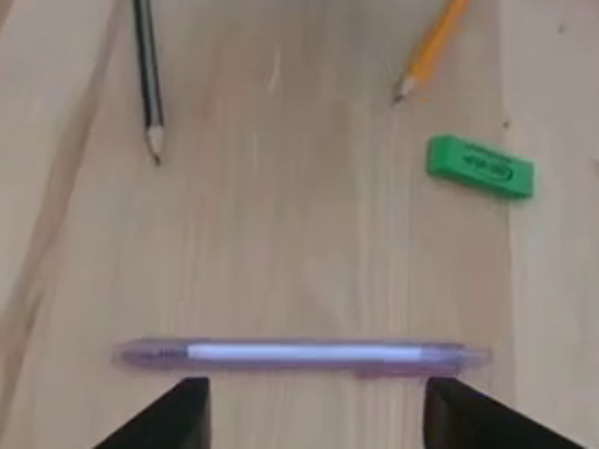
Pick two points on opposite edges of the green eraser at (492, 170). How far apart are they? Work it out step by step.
True span ≈ 5.0 cm
Edge pixels: (428, 151), (532, 182)
Apparent span = √((532 − 428)² + (182 − 151)²) = 109 px
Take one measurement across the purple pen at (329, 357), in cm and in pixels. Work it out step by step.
True span ≈ 14.5 cm
Edge pixels: (118, 353), (487, 360)
Apparent span = √((487 − 118)² + (360 − 353)²) = 369 px
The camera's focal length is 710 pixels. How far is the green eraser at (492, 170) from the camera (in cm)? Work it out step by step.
Depth = focal length × true span / apparent span = 710 × 5.0 / 109 = 32.6 cm
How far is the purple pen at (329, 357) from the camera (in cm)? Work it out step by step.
Depth = focal length × true span / apparent span = 710 × 14.5 / 369 = 27.9 cm
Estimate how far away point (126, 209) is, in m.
0.274
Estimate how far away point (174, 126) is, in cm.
29.5
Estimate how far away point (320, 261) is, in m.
0.283
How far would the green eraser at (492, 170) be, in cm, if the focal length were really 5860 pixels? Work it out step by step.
Depth = focal length × true span / apparent span = 5860 × 5.0 / 109 = 268.8 cm
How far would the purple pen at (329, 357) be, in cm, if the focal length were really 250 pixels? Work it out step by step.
Depth = focal length × true span / apparent span = 250 × 14.5 / 369 = 9.8 cm
